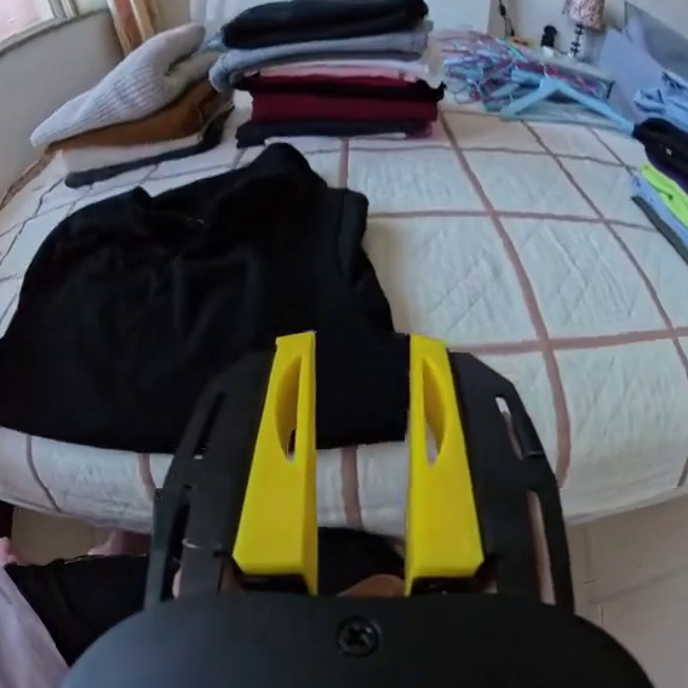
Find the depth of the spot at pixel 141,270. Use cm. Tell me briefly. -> Roughly 28.9 cm from the viewpoint.
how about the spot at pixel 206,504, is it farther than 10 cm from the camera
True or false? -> false
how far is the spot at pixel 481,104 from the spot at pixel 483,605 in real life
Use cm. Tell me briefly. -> I'd say 71.5 cm.
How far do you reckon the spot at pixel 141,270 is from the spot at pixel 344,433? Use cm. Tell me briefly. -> It's about 24.3 cm.
